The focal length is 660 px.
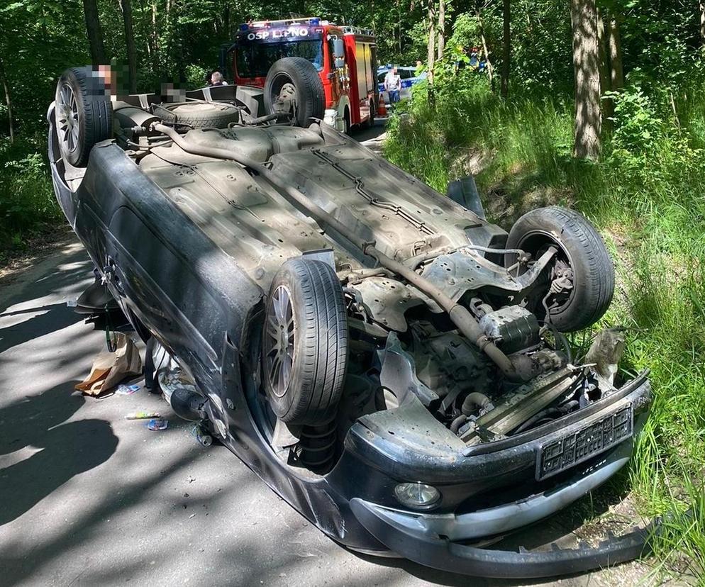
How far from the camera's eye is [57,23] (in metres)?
11.6

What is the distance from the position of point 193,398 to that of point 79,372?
161 centimetres

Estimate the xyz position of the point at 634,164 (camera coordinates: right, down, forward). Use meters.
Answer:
(2.49, -1.14, 5.84)

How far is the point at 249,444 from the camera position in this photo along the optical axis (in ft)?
10.7

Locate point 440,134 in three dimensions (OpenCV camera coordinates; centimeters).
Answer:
(128, -231, 959)

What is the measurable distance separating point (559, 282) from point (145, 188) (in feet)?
8.37

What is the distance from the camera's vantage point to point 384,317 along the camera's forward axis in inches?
131

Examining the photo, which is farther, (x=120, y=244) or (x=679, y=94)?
(x=679, y=94)

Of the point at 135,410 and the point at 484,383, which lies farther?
the point at 135,410

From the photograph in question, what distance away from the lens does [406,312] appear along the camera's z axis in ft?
11.3

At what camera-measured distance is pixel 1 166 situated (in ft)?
34.6

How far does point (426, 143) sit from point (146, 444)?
22.3 ft

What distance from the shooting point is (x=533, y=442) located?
8.60ft

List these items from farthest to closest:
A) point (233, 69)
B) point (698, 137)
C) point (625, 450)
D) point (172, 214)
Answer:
point (233, 69) → point (698, 137) → point (172, 214) → point (625, 450)

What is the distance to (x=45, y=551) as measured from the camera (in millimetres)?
3094

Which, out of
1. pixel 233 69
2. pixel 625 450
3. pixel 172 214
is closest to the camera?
pixel 625 450

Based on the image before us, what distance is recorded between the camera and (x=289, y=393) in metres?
2.76

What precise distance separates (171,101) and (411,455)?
4720mm

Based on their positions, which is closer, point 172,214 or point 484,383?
point 484,383

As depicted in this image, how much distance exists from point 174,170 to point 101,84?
100cm

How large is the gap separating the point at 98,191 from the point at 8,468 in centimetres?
186

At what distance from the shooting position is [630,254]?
5.14 meters

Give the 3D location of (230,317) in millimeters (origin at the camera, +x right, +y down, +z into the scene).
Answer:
(-608, 122, 3309)
